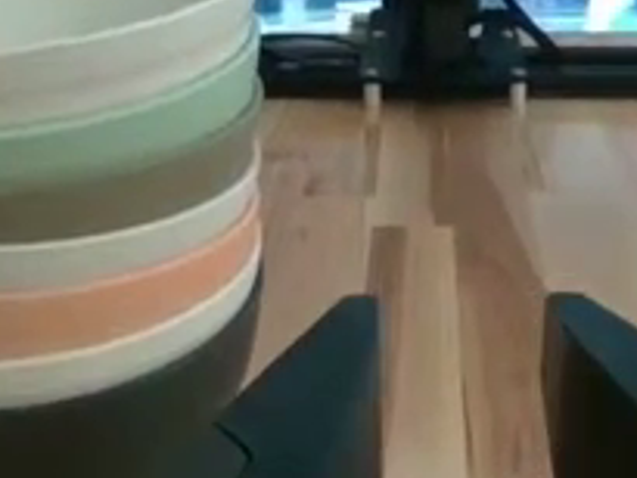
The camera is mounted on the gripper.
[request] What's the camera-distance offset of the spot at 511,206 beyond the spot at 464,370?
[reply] 14.7 centimeters
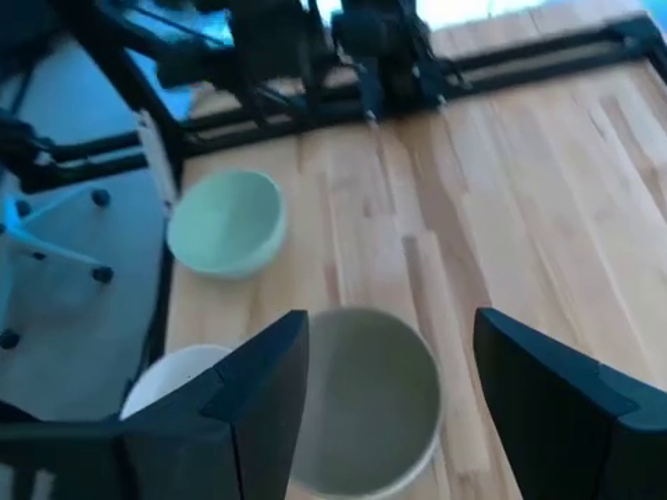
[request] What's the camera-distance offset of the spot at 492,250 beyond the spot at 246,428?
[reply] 48.7 centimeters
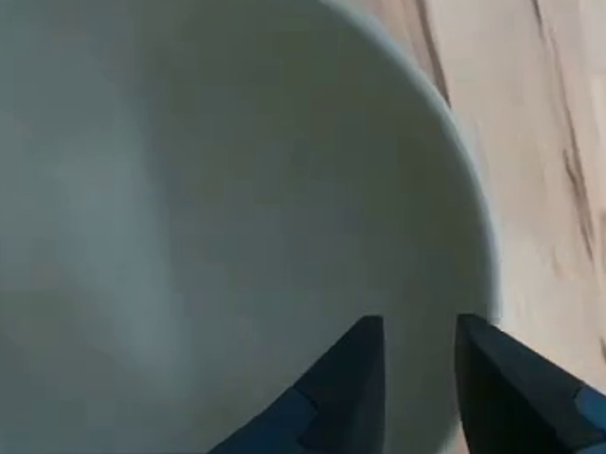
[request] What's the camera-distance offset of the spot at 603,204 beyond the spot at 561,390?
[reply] 10.7 centimeters
